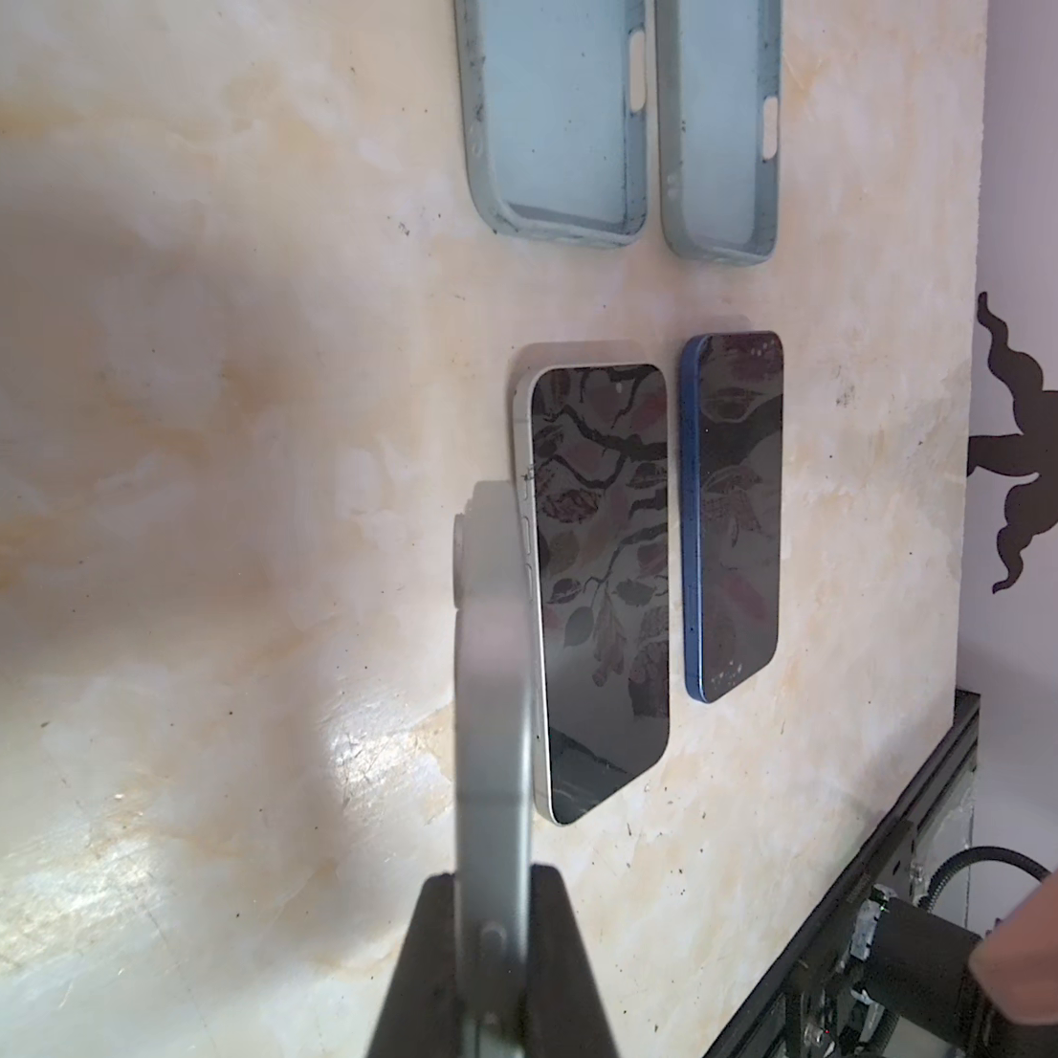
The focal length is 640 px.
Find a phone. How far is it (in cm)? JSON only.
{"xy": [730, 412], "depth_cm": 26.6}
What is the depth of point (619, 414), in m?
0.218
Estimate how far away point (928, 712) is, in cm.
52.5
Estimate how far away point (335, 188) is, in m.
0.156
